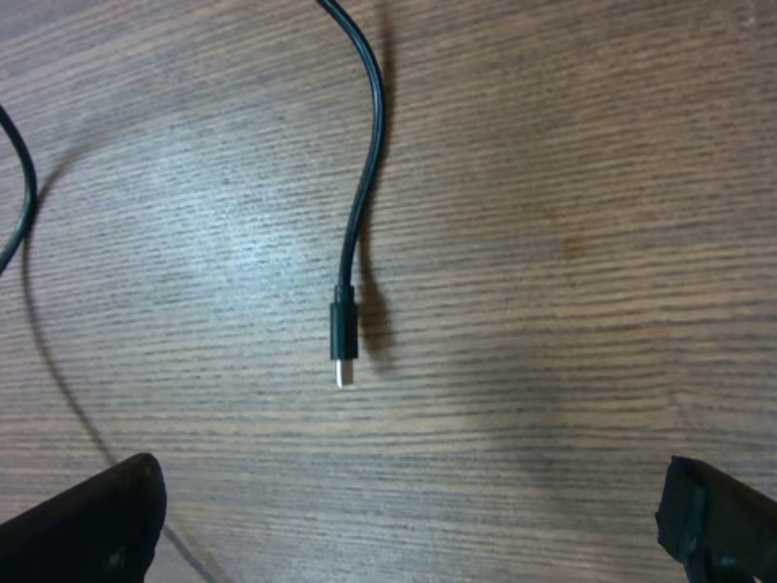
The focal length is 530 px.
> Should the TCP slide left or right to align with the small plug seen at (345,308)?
left
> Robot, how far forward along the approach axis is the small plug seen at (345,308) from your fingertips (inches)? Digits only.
2.4
